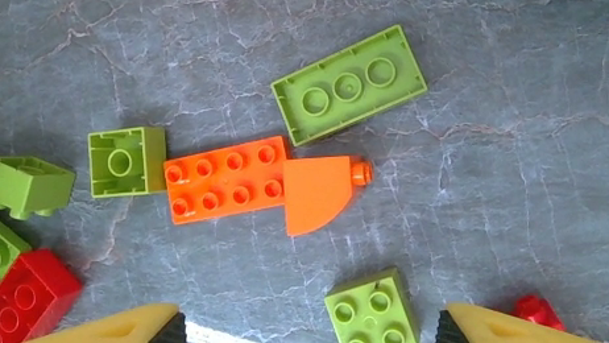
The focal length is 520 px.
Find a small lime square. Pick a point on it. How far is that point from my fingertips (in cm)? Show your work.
Where the fingertips would meet: pixel (310, 326), depth: about 9.3 cm
Small lime square: pixel (373, 317), depth: about 21.5 cm
Ahead = object depth - fingertip depth = 21.5 - 9.3 = 12.2 cm
Right of the fingertips: about 2.7 cm
Down from the fingertips: about 4.2 cm
Straight-line distance = sqrt(ahead^2 + right^2 + down^2) = sqrt(12.2^2 + 2.7^2 + 4.2^2) = 13.2 cm
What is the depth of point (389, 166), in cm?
23.4
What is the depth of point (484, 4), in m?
0.23
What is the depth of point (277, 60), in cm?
25.0
